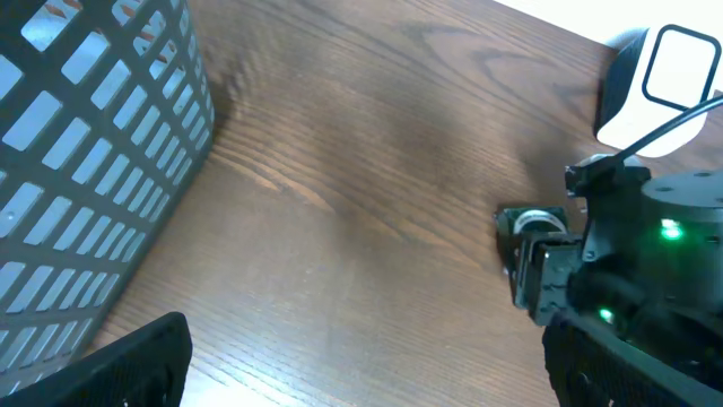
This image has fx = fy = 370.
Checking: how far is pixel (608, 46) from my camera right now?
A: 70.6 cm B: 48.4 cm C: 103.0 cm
B: 48.4 cm
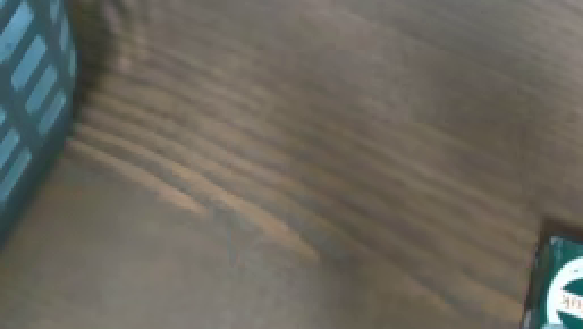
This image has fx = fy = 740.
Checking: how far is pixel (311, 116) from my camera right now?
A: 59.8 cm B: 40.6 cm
B: 40.6 cm
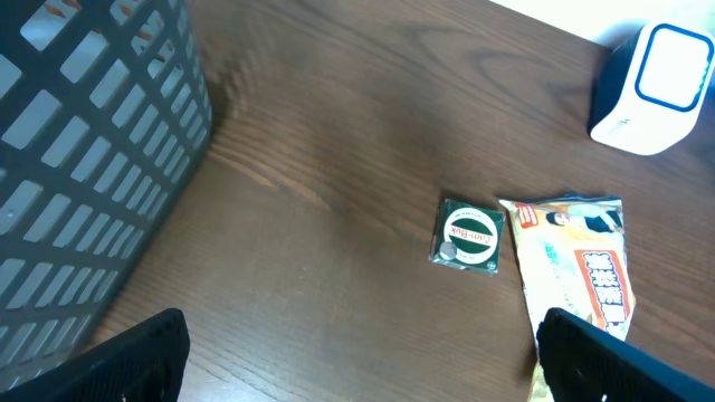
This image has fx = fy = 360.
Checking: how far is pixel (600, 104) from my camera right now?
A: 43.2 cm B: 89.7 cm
A: 43.2 cm
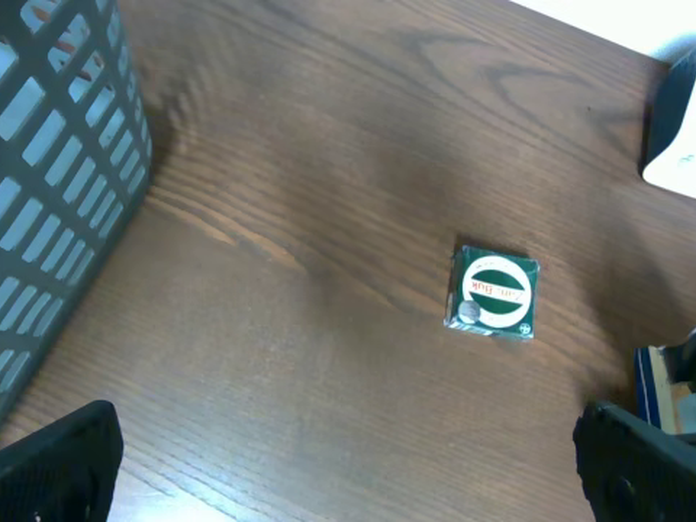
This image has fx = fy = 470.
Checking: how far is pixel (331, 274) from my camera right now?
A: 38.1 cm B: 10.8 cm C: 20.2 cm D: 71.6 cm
A: 38.1 cm
